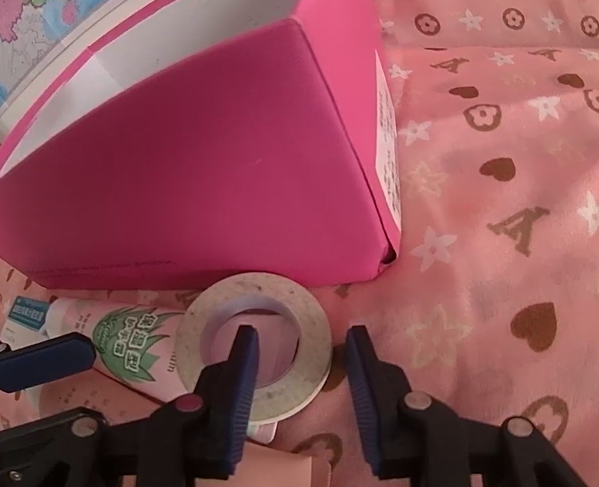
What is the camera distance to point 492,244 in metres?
0.121

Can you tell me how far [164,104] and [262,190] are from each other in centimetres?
3.7

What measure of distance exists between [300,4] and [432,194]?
10.8cm

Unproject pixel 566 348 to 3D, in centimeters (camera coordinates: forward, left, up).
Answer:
(8.8, -9.0, -3.5)

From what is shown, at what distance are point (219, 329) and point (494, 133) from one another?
6.31 inches

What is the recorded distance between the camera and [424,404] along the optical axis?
0.241ft

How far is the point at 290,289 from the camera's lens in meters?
0.131

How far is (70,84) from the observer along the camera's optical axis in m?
0.272

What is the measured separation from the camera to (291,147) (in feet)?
0.272

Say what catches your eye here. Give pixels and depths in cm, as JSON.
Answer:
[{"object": "pink tube", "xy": [125, 340], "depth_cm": 13.7}, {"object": "white tape roll", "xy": [256, 347], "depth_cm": 11.0}, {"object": "pink patterned cloth", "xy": [568, 232], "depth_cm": 10.9}, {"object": "pink box", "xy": [211, 188], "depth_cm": 10.0}]

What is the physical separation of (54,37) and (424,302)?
51.2 cm

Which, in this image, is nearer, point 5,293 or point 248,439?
point 248,439

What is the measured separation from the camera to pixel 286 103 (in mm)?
71

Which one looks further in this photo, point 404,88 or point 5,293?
point 5,293

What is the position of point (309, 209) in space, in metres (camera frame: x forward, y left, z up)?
(0.103, -0.003, 0.010)

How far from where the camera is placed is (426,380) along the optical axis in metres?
0.105

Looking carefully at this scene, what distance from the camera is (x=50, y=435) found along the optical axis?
0.077 metres

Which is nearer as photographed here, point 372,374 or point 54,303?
point 372,374
